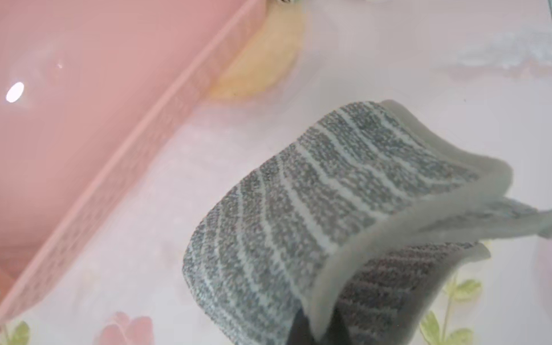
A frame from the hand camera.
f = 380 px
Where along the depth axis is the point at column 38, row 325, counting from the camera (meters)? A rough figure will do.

That's 0.37 m.

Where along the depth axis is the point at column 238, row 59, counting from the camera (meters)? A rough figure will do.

That's 0.38 m.

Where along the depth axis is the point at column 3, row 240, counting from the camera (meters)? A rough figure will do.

That's 0.37 m.

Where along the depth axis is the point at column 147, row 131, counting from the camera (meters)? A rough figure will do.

That's 0.31 m.

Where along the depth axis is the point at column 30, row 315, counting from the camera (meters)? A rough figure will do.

That's 0.37 m.

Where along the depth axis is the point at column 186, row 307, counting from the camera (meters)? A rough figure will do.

That's 0.37 m.

